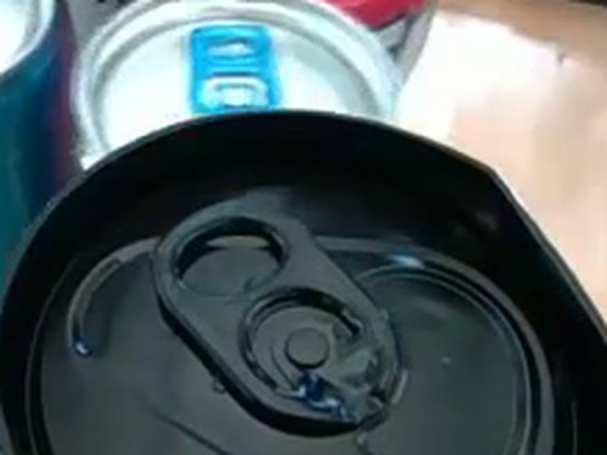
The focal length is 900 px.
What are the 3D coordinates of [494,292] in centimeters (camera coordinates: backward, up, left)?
(-9.0, -0.6, -1.8)

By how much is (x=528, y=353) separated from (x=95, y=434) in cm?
4.0

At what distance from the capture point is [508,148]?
55.2 cm

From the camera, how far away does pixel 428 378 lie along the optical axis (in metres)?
0.084

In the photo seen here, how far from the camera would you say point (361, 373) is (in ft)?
0.268

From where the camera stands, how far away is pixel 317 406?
0.258 feet

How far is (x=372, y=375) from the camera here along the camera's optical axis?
8.2cm

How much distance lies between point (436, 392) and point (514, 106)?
511mm

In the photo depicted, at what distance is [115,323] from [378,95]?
7.8 centimetres

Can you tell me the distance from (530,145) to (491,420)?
1.610 feet

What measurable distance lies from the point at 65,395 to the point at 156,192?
0.082ft

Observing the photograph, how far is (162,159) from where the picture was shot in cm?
9.3

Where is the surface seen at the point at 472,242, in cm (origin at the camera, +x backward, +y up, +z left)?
(-9.5, -0.2, -1.6)

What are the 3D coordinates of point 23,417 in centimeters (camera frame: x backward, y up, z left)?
(-7.6, -1.7, 2.5)

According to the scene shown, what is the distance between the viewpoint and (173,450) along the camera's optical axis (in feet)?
0.250

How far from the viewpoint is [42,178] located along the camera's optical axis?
0.162 metres

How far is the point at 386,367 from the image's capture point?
8.2cm
